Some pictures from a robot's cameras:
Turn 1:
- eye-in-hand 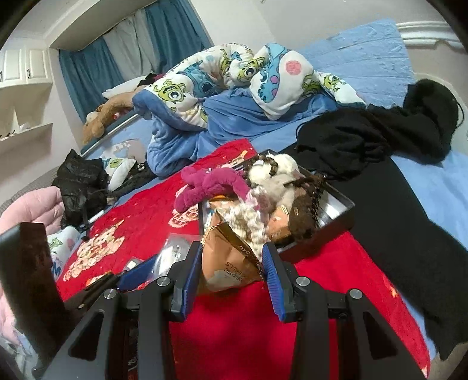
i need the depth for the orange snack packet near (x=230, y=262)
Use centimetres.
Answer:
~10.5 cm
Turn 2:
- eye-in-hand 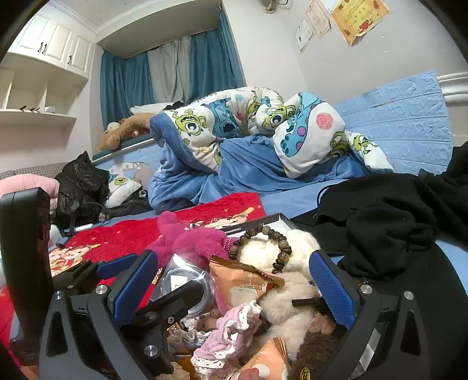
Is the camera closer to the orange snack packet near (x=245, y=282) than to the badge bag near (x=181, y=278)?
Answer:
yes
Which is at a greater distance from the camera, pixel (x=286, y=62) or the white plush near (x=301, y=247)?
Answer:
pixel (x=286, y=62)
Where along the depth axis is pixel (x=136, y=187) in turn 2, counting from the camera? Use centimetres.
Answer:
~125.7 cm
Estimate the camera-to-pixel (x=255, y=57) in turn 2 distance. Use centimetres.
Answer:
~108.4 cm
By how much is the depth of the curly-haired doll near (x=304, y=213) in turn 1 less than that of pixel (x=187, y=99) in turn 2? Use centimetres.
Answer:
152.6 cm
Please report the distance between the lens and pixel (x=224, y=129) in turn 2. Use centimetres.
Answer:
~94.5 cm
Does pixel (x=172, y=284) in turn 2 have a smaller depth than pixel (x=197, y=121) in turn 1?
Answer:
yes
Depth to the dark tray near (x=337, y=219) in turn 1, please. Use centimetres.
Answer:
~19.4 cm
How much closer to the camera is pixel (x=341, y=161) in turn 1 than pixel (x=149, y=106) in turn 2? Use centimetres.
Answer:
127.3 cm
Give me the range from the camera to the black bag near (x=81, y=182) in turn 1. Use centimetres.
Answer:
~98.3 cm
